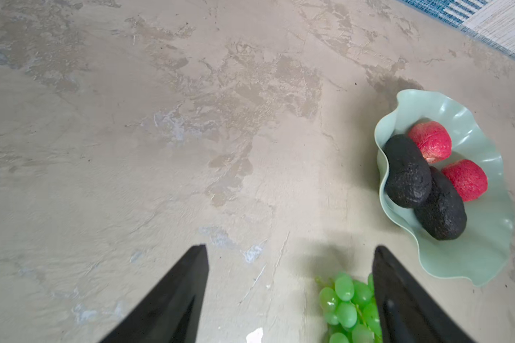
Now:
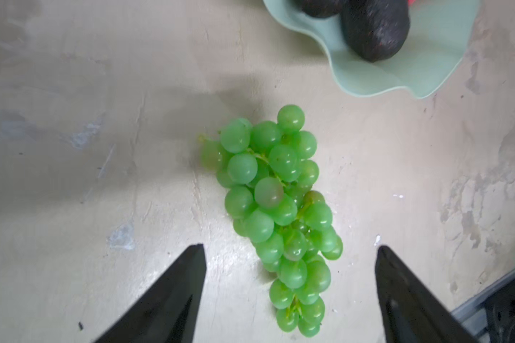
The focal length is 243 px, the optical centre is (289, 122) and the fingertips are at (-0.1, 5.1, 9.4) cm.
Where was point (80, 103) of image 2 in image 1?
[256, 231]
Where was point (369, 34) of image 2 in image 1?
[441, 221]
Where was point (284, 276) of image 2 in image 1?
out of view
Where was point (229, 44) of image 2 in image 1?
[339, 208]
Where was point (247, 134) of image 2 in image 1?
[352, 289]
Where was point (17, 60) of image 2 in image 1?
[234, 198]
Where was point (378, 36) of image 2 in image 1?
[448, 224]
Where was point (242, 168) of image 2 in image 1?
[346, 315]
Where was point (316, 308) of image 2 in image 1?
out of view
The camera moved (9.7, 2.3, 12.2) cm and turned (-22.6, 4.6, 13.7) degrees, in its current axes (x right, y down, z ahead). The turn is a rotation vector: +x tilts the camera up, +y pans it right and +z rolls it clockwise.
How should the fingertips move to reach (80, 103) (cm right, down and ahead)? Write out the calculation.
Match in image 1: (256, 231)
Lens distortion: small
With the camera's turn undone = (256, 231) rotated by (22.6, -4.6, -13.7) degrees = (254, 136)
Shift in x = 254 - 80 = 174 px
Pixels from centre = 254 - 289 = -35 px
Depth = (focal length * move right - pixels from centre * move ahead) / shift = (243 * 9.7 - (-35) * 12.2) / 174 = (2357.1 - (-427)) / 174 = 2784.1 / 174 = 16.0 cm
Right of the camera = (x - centre x) * depth / focal length = (80 - 289) * 16.0 / 243 = -13.8 cm
Down from the camera = (y - centre y) * depth / focal length = (103 - 122) * 16.0 / 243 = -1.3 cm
From the fingertips = (right, down, depth) - fingertips = (-13.8, -1.3, 16.0) - (-0.1, 5.1, 9.4) = (-13.7, -6.4, 6.6) cm
Is that point where the fingertips would close? no
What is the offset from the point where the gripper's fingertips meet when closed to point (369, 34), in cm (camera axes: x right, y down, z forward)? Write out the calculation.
Match in image 1: (441, 221)
Lens distortion: small, but non-square pixels can throw off triangulation
Estimated depth ~ 21.3 cm
Right of the camera ~ 7.0 cm
Down from the camera ~ -7.3 cm
From the fingertips = (right, down, depth) - fingertips = (7.0, -7.3, 21.3) - (-0.1, 5.1, 9.4) = (7.1, -12.4, 11.9) cm
Is that point where the fingertips would close? no
